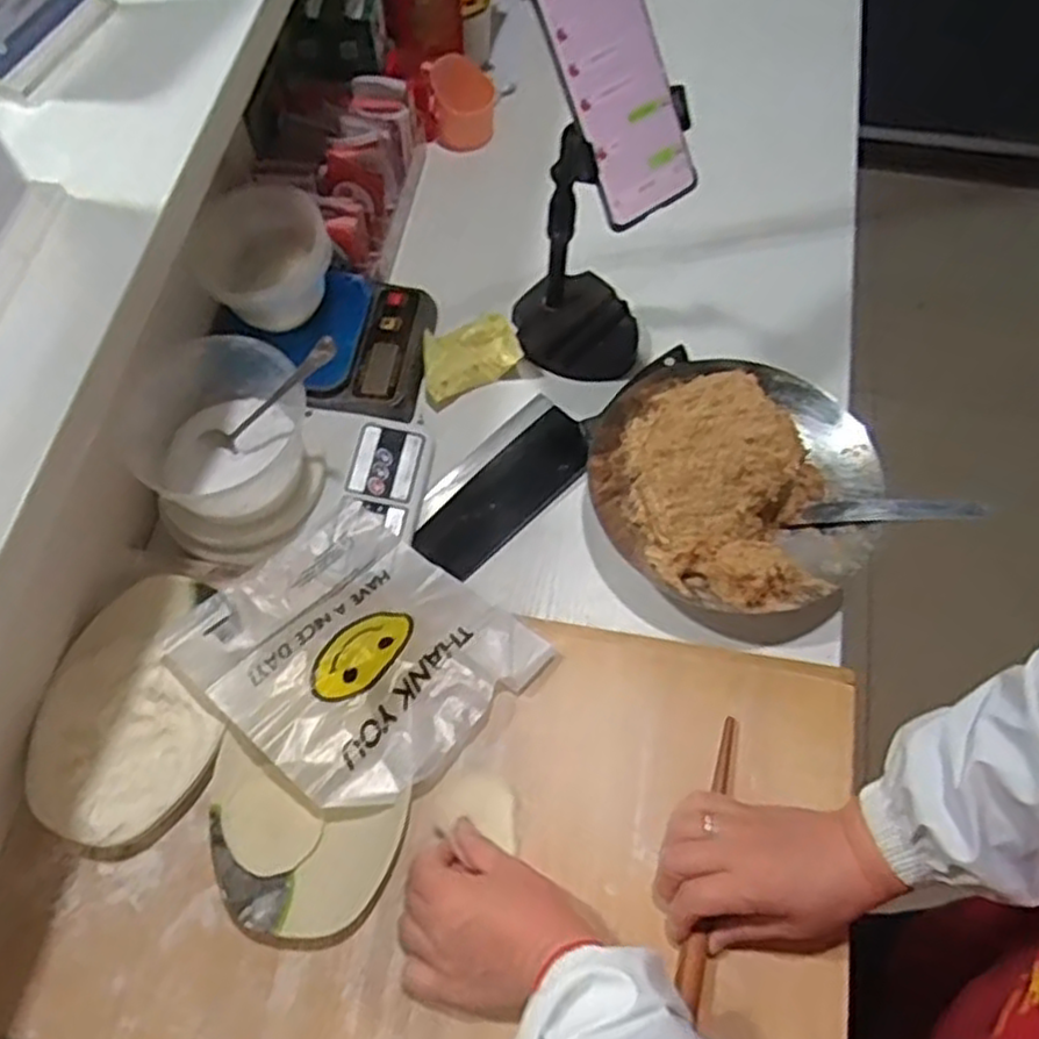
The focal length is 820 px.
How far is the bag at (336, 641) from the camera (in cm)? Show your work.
Opposite edges: (249, 570), (450, 768)
True size ≈ 21.1 cm
Size in the image = √((450 - 249)² + (768 - 570)²) = 282 px
Distance from the camera = focal length × true size / size in the image = 820 × 21.1 / 282 = 61.4 cm
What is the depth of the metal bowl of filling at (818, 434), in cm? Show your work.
Opposite edges: (589, 480), (884, 480)
True size ≈ 23.7 cm
Size in the image = 884 - 589 = 295 px
Distance from the camera = focal length × true size / size in the image = 820 × 23.7 / 295 = 65.9 cm
